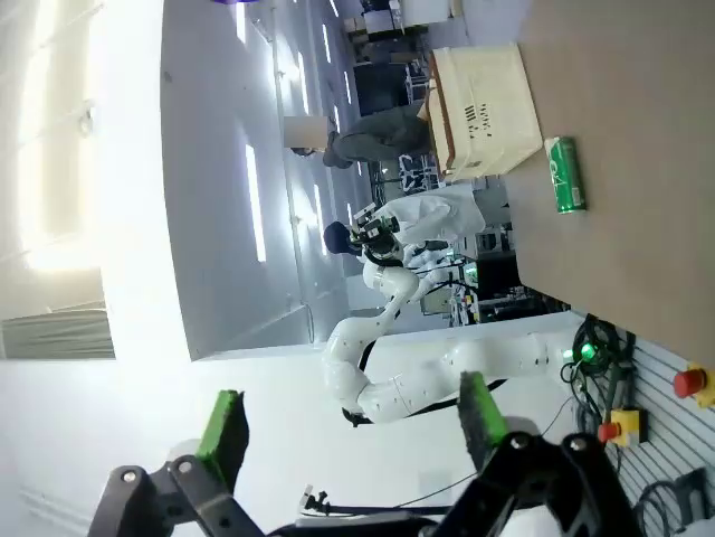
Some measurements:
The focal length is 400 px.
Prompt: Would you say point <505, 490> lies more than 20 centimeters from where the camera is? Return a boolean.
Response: false

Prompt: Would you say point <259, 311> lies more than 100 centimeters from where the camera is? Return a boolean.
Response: true

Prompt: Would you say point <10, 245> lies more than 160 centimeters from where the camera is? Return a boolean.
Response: true

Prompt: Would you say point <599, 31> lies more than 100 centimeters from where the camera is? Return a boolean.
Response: false

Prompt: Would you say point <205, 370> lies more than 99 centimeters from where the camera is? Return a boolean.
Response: true

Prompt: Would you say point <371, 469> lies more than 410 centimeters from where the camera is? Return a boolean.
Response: false

